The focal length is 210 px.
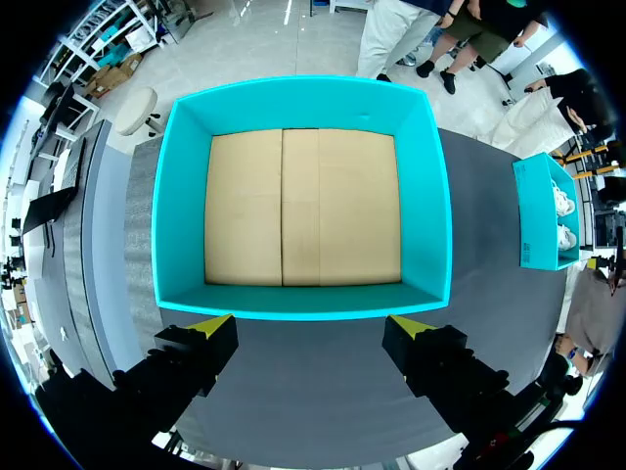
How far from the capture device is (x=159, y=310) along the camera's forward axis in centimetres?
34.5

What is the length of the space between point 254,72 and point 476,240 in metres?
1.330

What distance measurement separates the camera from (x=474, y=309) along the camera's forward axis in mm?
349

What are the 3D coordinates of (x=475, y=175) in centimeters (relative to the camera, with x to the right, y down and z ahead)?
(38.2, -14.9, 35.1)

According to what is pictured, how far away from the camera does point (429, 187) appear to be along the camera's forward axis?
0.241 metres

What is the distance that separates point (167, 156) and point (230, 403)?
20.30 inches

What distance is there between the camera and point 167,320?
34.4 centimetres

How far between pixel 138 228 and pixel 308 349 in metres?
0.450

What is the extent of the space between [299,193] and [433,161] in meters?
0.218

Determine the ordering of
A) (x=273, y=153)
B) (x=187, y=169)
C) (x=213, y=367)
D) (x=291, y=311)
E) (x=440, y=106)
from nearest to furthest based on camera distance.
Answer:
(x=213, y=367)
(x=291, y=311)
(x=187, y=169)
(x=273, y=153)
(x=440, y=106)

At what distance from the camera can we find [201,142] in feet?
1.003

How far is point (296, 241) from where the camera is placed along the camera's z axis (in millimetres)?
342

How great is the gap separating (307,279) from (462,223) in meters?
0.338

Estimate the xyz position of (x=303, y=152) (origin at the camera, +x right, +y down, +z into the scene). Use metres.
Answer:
(-0.014, -0.155, 0.343)

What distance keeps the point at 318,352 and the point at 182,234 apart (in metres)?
0.310

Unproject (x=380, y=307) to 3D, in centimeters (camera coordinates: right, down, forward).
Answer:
(7.7, 7.6, 21.5)

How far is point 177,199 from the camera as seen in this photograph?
254 millimetres

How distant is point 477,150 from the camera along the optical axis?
1.152 ft

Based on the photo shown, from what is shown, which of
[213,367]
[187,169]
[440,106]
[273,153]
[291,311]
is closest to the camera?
[213,367]

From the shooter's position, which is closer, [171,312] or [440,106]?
[171,312]

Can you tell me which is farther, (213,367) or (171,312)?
(171,312)

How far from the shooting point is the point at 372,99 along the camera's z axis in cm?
24.4
